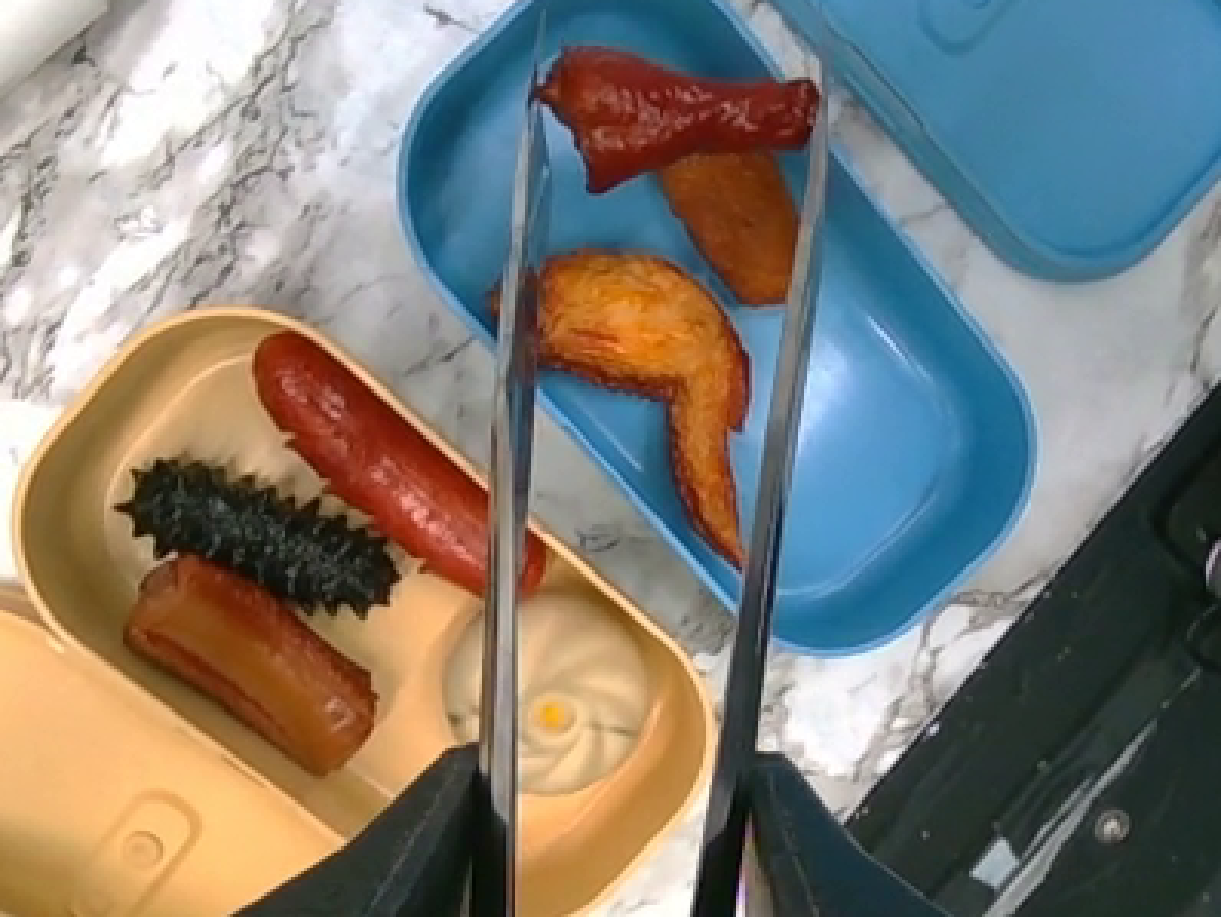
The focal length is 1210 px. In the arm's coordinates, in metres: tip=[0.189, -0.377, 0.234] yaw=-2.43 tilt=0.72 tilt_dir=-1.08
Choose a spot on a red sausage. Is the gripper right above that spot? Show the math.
Red sausage: at (372, 458)
Spot straight below the gripper: (522, 577)
Error right in the image ≈ -0.039 m
Error up in the image ≈ 0.033 m
Image right, in the arm's axes = (cos(yaw), sin(yaw)) = (cos(-2.43), sin(-2.43)) = (-0.757, -0.653)
Image up, in the arm's axes = (-sin(yaw), cos(yaw)) = (0.653, -0.757)
Move = error right × image right + error up × image up = -0.039 × (-0.757, -0.653) + 0.033 × (0.653, -0.757) = (0.051, 0.000) m
Goal = tip + move = (0.189, -0.377) + (0.051, 0.000) = (0.240, -0.377) m
Length of the move = √(0.051² + 0.000²) = 0.051 m
Lined up (within 0.02 m)? 0.051 ≥ 0.02, so no
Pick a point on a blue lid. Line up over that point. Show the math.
Blue lid: at (1035, 29)
Spot straight below the gripper: (522, 577)
Error right in the image ≈ 0.152 m
Error up in the image ≈ 0.154 m
Image right, in the arm's axes = (cos(yaw), sin(yaw)) = (cos(-2.43), sin(-2.43)) = (-0.757, -0.653)
Image up, in the arm's axes = (-sin(yaw), cos(yaw)) = (0.653, -0.757)
Move = error right × image right + error up × image up = 0.152 × (-0.757, -0.653) + 0.154 × (0.653, -0.757) = (-0.015, -0.216) m
Goal = tip + move = (0.189, -0.377) + (-0.015, -0.216) = (0.174, -0.593) m
Length of the move = √((-0.015)² + (-0.216)²) = 0.217 m
Lined up to begin with (within 0.02 m)? 0.217 ≥ 0.02, so no
